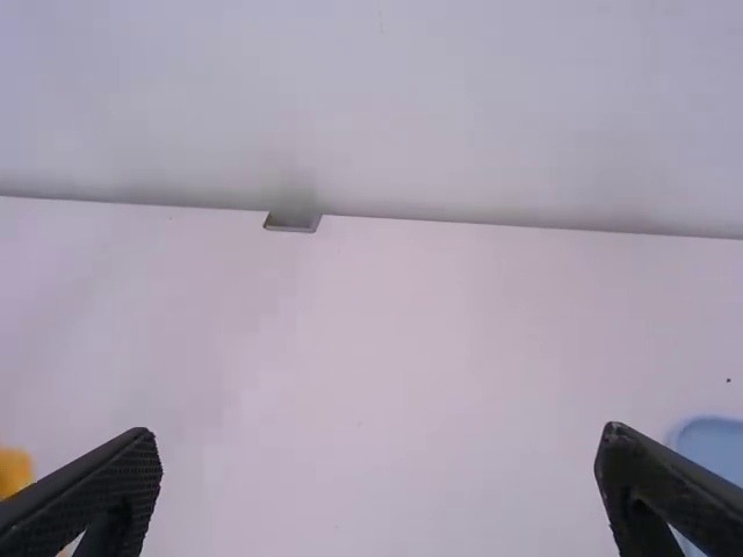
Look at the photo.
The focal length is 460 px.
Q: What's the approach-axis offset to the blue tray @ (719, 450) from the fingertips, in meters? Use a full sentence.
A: The approach depth from the fingertips to the blue tray @ (719, 450) is about 0.164 meters.
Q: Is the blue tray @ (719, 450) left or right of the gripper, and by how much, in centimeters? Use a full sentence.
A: The side-to-side move that centers the gripper on the blue tray @ (719, 450) is 24.2 centimeters to the right.
